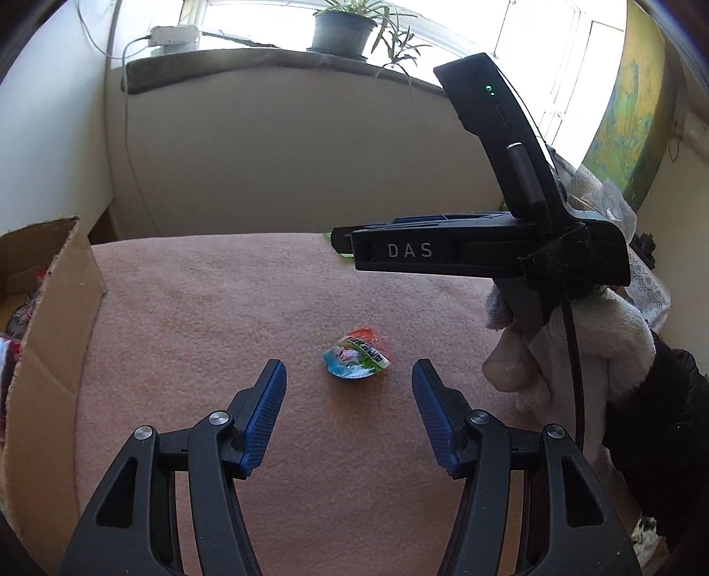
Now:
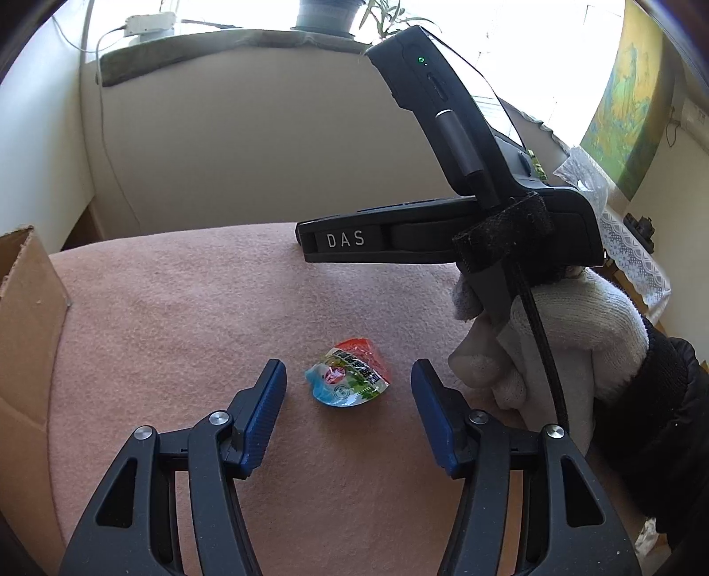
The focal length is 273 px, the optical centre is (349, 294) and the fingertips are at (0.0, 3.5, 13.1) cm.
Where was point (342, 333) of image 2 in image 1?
[352, 325]
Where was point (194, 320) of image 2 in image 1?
[226, 308]
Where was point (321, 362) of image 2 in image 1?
[335, 345]
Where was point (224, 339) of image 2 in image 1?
[253, 325]
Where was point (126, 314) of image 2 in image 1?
[163, 302]
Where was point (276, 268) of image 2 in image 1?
[297, 270]
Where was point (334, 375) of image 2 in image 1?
[346, 354]
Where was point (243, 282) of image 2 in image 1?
[268, 280]
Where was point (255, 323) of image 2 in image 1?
[280, 314]
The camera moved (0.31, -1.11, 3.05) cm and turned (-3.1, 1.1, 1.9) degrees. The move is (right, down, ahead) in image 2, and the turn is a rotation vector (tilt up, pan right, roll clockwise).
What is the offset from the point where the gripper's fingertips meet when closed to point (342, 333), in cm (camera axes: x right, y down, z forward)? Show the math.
In image 1: (352, 325)
Lens distortion: small
Without the rotation = (352, 325) rotated by (3.1, -1.1, -1.9) degrees = (348, 310)
Parallax in y = 310 - 333 = -23 px
Pixels from centre = 310 - 294 = 16 px
Depth = (focal length * move down - pixels from centre * move ahead) / parallax = (273 * (-1.11) - 16 * 3.05) / (-23) = (-303.03 - 48.8) / (-23) = -351.83 / (-23) = 15.3 cm
Right of the camera = (x - centre x) * depth / focal length = (342 - 349) * 15.3 / 273 = -0.4 cm
Down from the camera = (y - centre y) * depth / focal length = (333 - 294) * 15.3 / 273 = 2.2 cm
Offset = (right, down, depth) - fingertips = (-0.4, 2.2, 15.3) - (0.0, 3.5, 13.1) = (-0.4, -1.3, 2.2) cm
Would the fingertips close on that exact spot? no
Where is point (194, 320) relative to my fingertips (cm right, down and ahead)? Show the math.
In image 1: (226, 308)
Lens distortion: too large to triangulate
Depth ≈ 13.4 cm
Right of the camera ≈ -8.6 cm
Down from the camera ≈ 1.4 cm
Offset = (right, down, depth) - fingertips = (-8.6, 1.4, 13.4) - (0.0, 3.5, 13.1) = (-8.6, -2.1, 0.3) cm
Would the fingertips close on that exact spot? no
